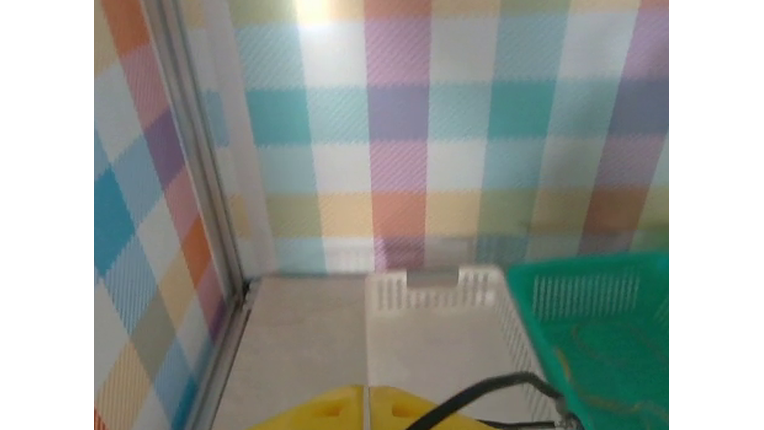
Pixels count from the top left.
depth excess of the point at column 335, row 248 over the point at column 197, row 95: 15.9 cm
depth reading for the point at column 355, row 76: 67.7 cm
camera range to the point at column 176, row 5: 61.6 cm
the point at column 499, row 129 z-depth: 72.0 cm
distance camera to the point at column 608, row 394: 63.6 cm
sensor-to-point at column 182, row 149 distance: 69.2 cm
